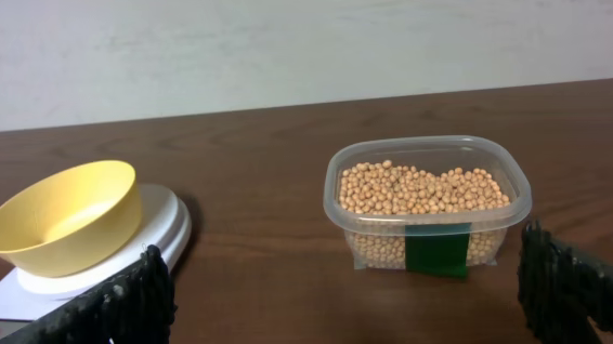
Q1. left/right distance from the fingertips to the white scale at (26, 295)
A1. 0.259 m to the left.

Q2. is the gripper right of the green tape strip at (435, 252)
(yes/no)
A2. no

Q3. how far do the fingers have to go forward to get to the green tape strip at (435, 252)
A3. I'd say 0.142 m.

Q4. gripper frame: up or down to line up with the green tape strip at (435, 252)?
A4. Shift down.

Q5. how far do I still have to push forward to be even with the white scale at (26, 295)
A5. About 0.142 m, forward only.

